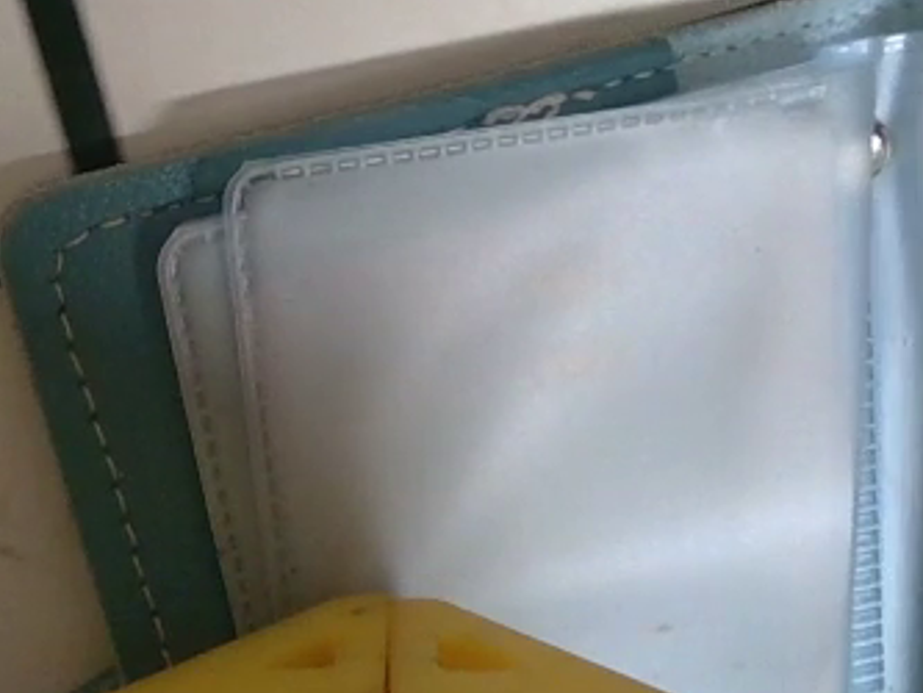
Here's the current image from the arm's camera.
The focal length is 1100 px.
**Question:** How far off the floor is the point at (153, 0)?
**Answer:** It's 0.0 cm up.

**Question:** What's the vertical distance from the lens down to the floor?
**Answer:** The camera is at 8.2 cm.

